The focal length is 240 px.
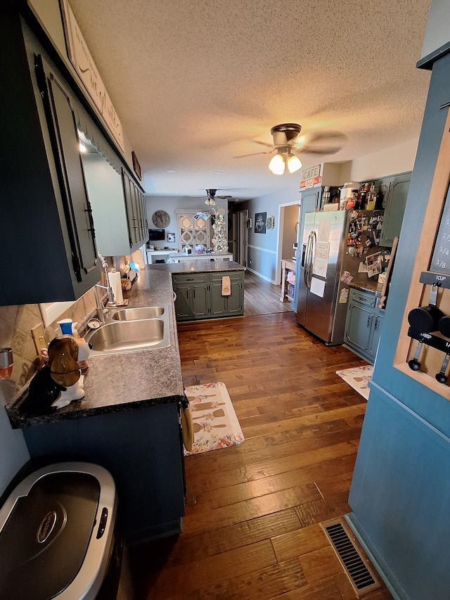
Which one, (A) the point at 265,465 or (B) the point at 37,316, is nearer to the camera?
(B) the point at 37,316

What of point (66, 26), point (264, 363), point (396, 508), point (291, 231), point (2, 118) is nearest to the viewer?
point (2, 118)

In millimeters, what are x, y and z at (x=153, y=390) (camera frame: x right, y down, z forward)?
(-328, 414, 1116)

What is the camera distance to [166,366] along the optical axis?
1.32m

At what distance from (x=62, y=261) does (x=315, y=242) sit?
320 cm

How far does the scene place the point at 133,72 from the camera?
4.65ft

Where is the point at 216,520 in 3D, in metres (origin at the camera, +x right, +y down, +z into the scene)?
(-0.05, 1.27, 1.39)

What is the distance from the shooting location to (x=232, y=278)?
14.1ft

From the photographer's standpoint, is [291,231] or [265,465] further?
[291,231]

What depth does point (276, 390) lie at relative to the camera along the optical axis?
8.19 feet

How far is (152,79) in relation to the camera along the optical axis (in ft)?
4.88

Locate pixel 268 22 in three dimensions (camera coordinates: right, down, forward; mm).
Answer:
(192, -1210, 1060)

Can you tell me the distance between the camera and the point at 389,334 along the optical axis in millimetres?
1111

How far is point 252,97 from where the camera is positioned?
168cm

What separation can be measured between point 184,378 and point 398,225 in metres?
2.92

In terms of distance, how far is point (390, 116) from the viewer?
200 centimetres

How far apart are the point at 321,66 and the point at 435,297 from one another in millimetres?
1404

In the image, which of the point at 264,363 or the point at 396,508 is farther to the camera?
the point at 264,363

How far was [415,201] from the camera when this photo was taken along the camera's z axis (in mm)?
974

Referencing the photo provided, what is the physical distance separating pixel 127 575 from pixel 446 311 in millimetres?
1619

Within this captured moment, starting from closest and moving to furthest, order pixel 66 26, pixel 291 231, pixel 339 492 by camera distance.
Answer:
pixel 66 26
pixel 339 492
pixel 291 231

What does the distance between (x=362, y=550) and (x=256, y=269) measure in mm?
7203

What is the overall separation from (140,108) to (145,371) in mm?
1943
